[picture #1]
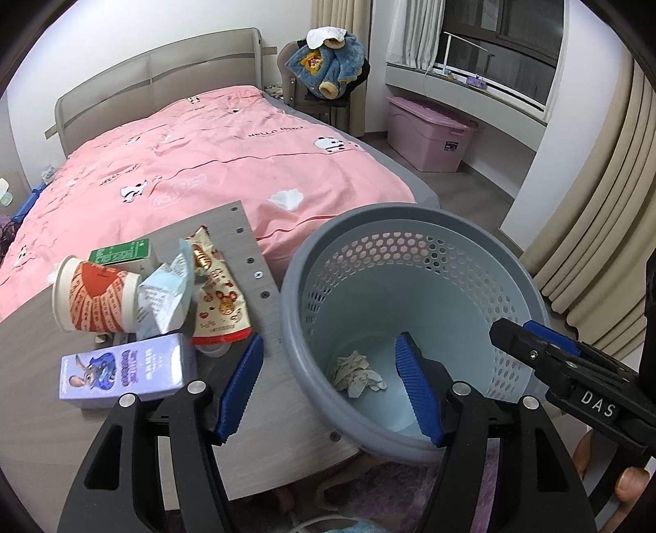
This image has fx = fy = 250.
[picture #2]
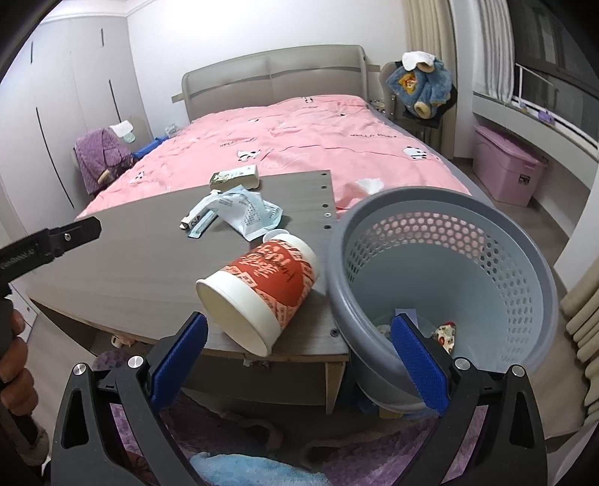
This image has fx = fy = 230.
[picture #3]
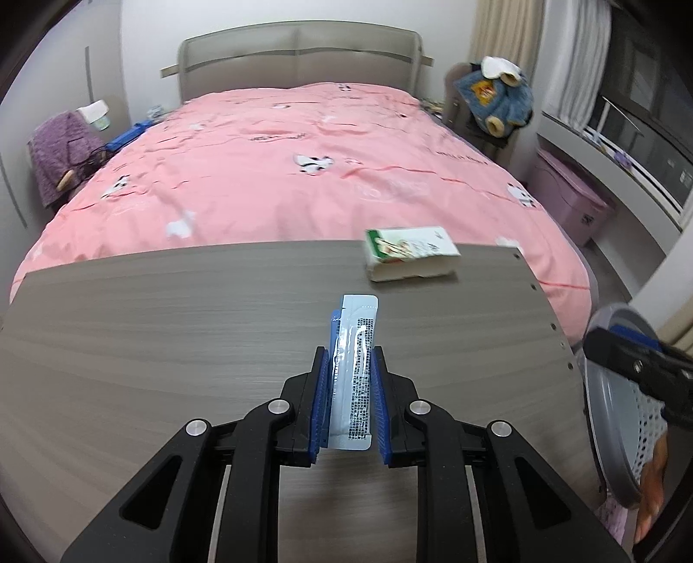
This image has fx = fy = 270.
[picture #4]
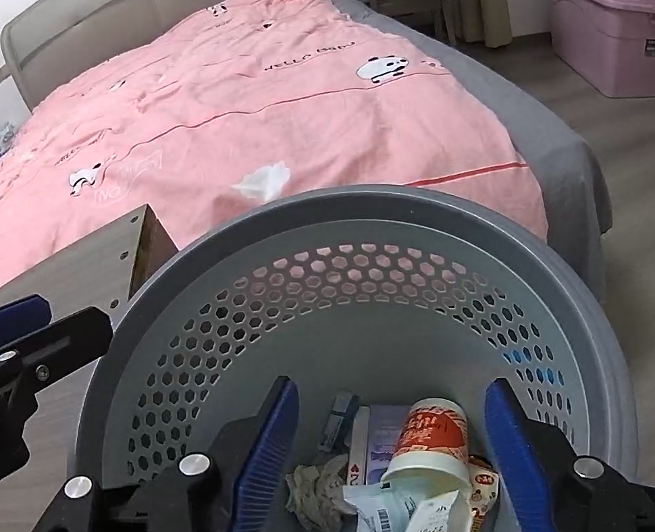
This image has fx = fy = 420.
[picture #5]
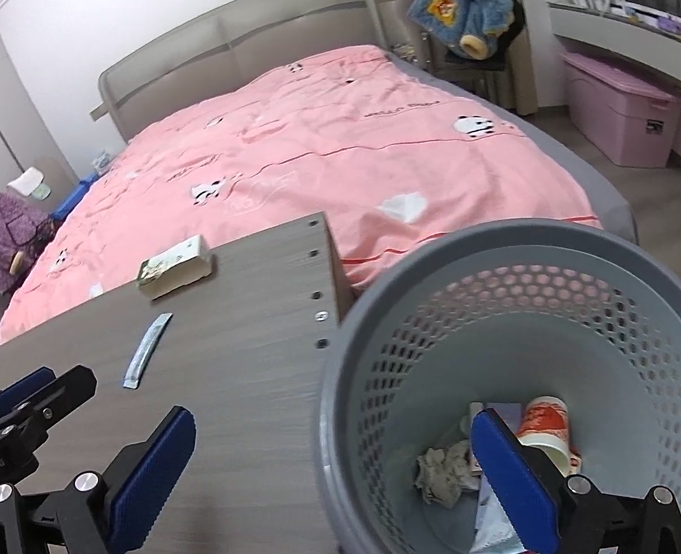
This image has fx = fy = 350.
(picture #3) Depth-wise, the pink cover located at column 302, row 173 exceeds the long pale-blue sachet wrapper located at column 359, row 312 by 340mm.
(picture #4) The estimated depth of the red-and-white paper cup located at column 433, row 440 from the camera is 293mm.
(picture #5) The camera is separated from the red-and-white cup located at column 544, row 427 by 269mm.
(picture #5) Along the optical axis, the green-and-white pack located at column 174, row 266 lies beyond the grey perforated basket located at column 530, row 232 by 89mm.
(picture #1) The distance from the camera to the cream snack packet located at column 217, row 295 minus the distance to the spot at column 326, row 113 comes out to -1319mm.
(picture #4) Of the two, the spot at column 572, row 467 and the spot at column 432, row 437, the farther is the spot at column 432, row 437.
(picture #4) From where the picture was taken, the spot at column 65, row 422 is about 218mm away.
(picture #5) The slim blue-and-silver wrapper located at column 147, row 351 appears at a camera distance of 272mm.
